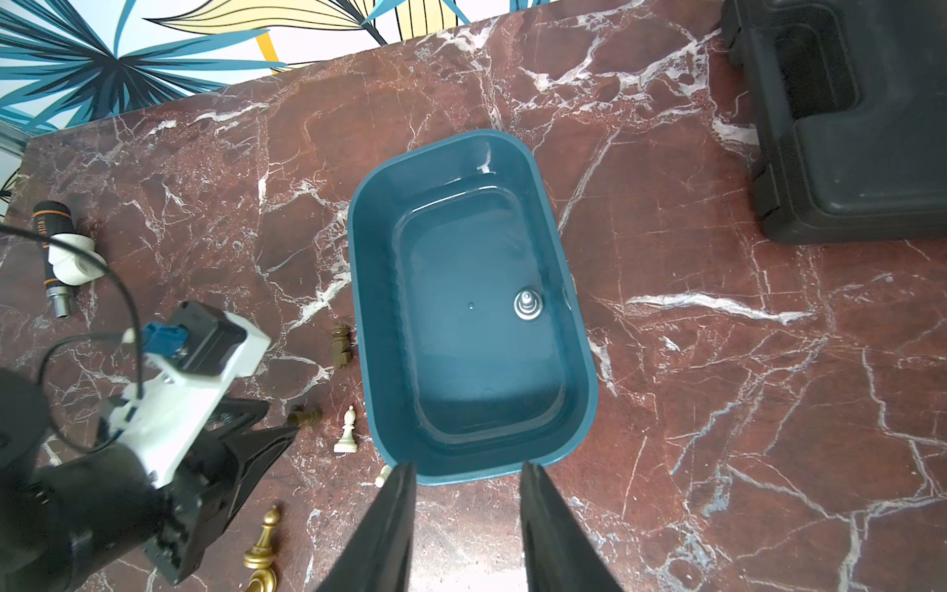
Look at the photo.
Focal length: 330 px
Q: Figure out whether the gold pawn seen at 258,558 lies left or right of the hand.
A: My answer: left.
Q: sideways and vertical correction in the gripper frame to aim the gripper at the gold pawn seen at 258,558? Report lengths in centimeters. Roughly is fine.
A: Go 19cm left and 25cm down.
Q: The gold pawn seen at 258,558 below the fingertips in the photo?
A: Yes.
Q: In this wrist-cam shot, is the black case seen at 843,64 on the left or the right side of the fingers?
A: From what I can see, right.
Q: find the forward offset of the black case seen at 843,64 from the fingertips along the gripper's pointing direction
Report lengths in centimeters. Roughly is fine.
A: Roughly 22cm.
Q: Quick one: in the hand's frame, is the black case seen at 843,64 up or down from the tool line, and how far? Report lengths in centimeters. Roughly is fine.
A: Move the gripper 12cm up.
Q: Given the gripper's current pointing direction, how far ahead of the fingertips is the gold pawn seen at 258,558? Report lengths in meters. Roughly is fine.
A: I'd say 0.10m.
